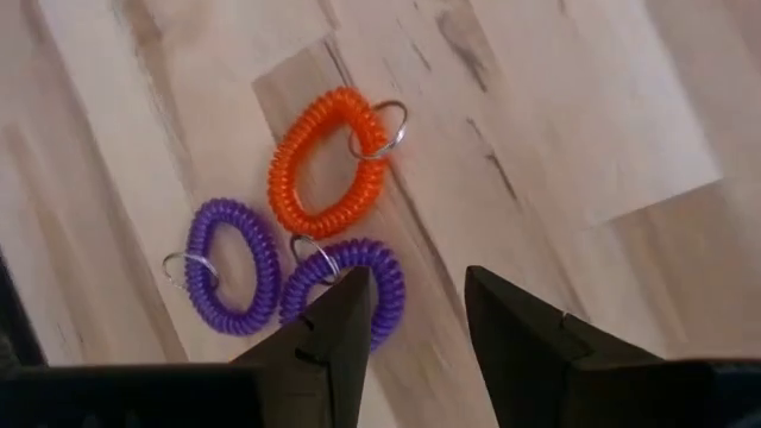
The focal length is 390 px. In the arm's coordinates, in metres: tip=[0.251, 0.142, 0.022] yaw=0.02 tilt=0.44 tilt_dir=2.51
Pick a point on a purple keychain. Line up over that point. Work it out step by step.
Purple keychain: at (389, 287)
Where the gripper would land: (450, 257)
Offset right in the image: about -0.021 m
Offset up in the image: about -0.011 m
Image right, in the arm's axes = (cos(yaw), sin(yaw)) = (cos(0.02), sin(0.02)) = (1.000, 0.020)
Image up, in the arm's axes = (-sin(yaw), cos(yaw)) = (-0.020, 1.000)
Move = offset right * image right + offset up * image up = -0.021 * (1.000, 0.020) + (-0.011) * (-0.020, 1.000) = (-0.021, -0.011) m
Target = tip + move = (0.251, 0.142) + (-0.021, -0.011) = (0.230, 0.131) m
Distance to move = sqrt((-0.021)^2 + (-0.011)^2) = 0.024 m
Lined up before moving (within 0.02 m)? 0.024 >= 0.02, so no
